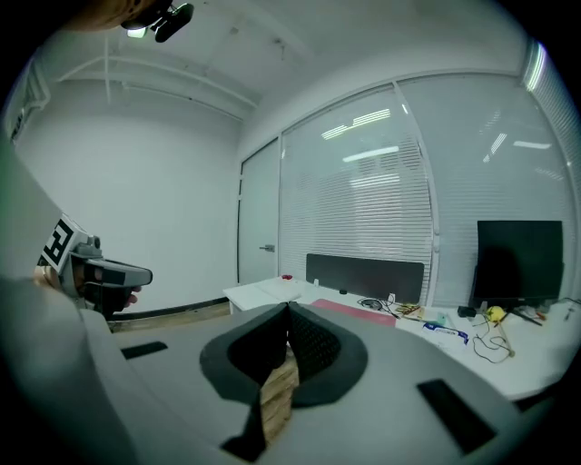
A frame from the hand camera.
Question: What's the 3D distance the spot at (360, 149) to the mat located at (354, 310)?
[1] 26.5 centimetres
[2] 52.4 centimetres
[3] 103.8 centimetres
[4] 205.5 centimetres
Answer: 3

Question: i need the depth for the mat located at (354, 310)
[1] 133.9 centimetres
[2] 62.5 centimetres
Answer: 2

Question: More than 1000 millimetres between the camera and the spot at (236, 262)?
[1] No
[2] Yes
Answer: 2

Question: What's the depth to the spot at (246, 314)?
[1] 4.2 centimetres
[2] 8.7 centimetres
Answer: 2

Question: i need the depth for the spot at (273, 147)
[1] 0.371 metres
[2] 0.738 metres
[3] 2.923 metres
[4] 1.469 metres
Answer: 4

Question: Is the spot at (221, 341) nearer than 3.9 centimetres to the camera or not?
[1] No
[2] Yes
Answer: 1

